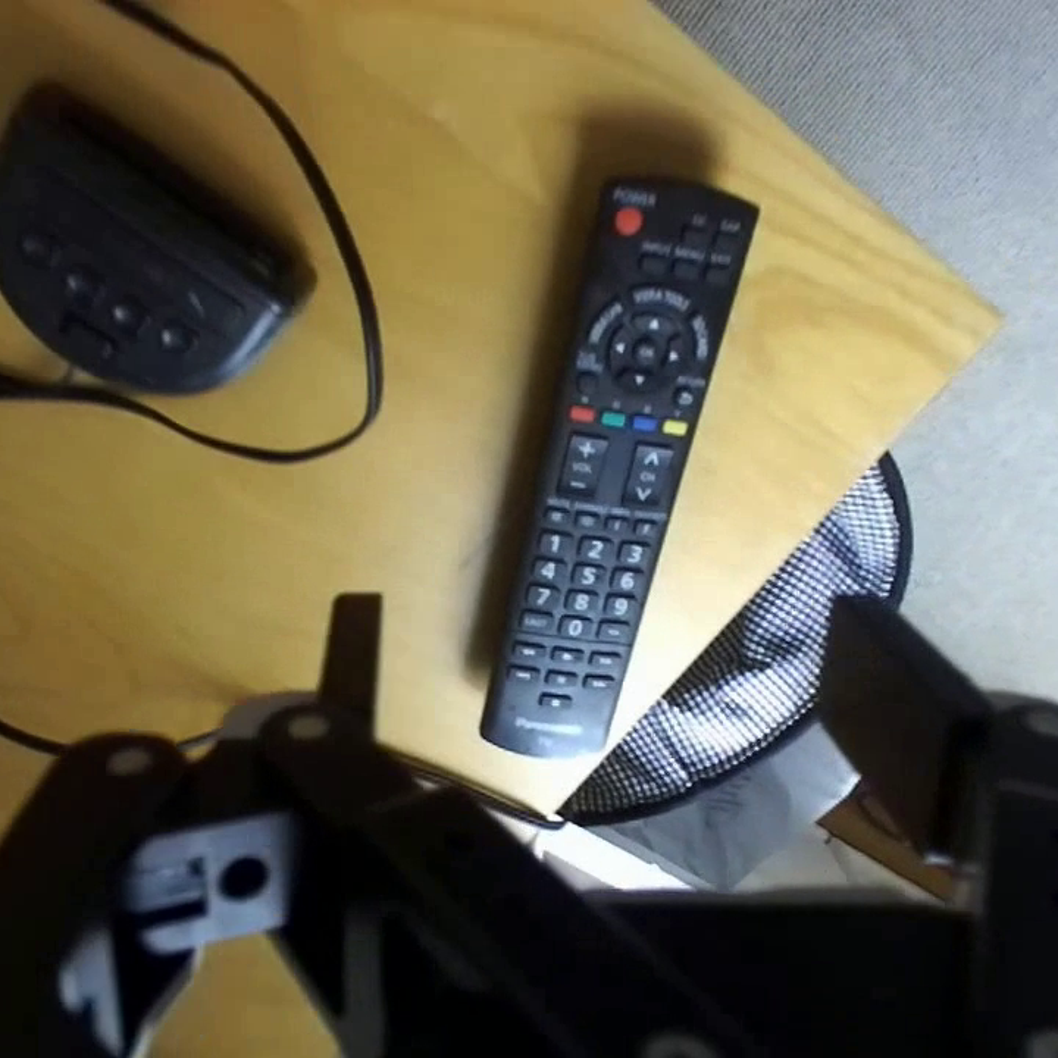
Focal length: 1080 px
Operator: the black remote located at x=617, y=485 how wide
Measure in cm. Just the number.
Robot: 4.7
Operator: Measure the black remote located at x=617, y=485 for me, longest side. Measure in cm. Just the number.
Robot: 21.3
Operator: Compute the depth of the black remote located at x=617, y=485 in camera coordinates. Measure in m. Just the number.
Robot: 0.370
